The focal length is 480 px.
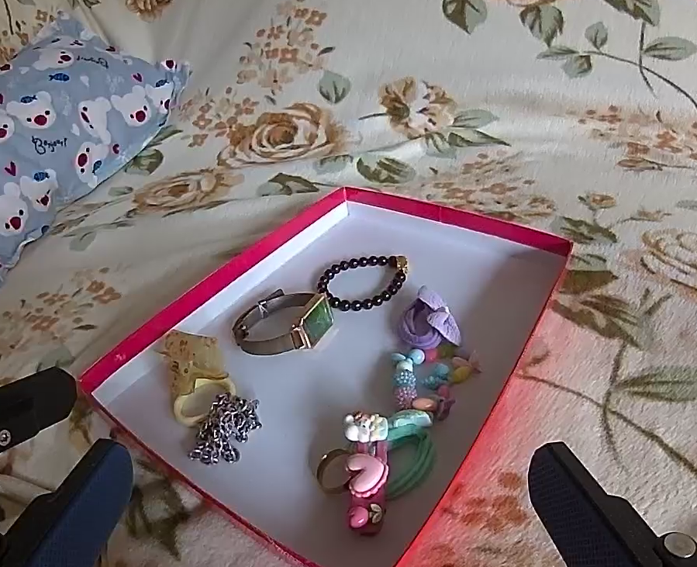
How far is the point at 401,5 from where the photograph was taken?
1.814 feet

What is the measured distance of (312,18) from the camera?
59.7 centimetres

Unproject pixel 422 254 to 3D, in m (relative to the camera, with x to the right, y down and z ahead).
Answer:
(0.059, -0.024, 0.381)

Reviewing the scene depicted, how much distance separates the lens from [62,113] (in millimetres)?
575

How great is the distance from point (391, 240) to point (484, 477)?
23.1 centimetres

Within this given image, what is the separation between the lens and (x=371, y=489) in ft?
0.642

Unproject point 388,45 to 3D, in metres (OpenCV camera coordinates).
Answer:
(0.055, -0.315, 0.575)

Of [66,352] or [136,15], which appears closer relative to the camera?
[66,352]

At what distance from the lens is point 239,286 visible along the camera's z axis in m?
0.355

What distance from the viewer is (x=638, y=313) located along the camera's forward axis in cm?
29.3

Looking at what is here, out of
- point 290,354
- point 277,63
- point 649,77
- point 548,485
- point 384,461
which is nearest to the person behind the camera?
point 548,485

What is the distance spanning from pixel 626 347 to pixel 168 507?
0.955 ft

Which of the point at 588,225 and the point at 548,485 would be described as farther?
the point at 588,225

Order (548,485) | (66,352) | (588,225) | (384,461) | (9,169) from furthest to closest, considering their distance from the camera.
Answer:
(9,169) → (588,225) → (66,352) → (384,461) → (548,485)

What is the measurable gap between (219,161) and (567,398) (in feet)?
1.836

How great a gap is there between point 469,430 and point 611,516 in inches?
6.78

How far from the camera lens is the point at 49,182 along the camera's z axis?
1.845ft

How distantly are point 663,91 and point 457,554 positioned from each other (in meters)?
0.562

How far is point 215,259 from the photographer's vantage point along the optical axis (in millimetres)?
413

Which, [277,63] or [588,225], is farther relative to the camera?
[277,63]

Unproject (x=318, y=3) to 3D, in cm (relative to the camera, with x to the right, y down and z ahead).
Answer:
(-3.8, -39.4, 58.8)

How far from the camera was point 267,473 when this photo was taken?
22.6 centimetres

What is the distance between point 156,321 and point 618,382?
0.965 ft
